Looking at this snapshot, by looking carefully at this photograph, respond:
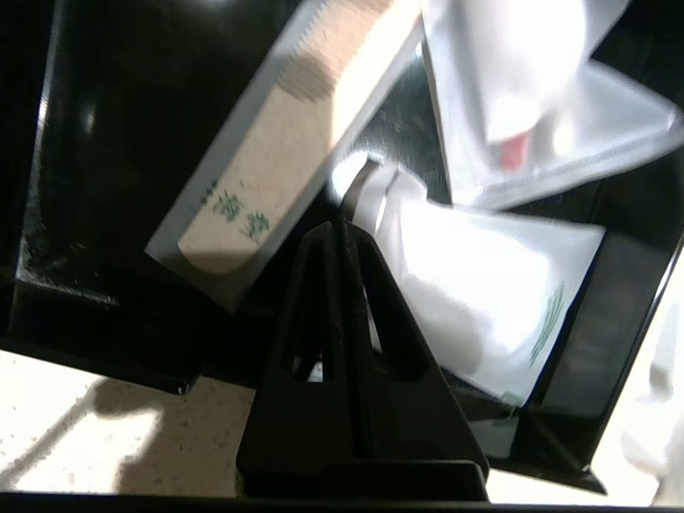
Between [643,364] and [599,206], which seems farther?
[643,364]

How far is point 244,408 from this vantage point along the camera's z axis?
0.589 ft

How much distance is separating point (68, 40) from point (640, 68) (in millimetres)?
190

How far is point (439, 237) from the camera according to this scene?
0.153 meters

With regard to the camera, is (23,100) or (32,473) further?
(32,473)

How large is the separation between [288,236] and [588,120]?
10.0 cm

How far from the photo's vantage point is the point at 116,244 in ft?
0.528

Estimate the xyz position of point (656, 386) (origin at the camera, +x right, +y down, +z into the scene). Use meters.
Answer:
(0.130, 0.054, 0.203)

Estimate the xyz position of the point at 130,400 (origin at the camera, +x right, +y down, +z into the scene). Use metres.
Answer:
(-0.083, 0.057, 0.175)

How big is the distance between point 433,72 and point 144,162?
0.339ft

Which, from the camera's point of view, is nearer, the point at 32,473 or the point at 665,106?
the point at 665,106

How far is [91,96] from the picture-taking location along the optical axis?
0.153 m

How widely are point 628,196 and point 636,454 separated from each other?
11.7 centimetres

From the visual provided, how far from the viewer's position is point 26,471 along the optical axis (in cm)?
17.4

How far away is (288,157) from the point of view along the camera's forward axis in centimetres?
15.3

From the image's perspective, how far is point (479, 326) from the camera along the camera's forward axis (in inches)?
6.13

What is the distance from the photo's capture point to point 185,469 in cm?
18.0

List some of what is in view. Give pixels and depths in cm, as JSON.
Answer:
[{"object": "wrapped comb", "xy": [276, 157], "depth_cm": 15.2}]
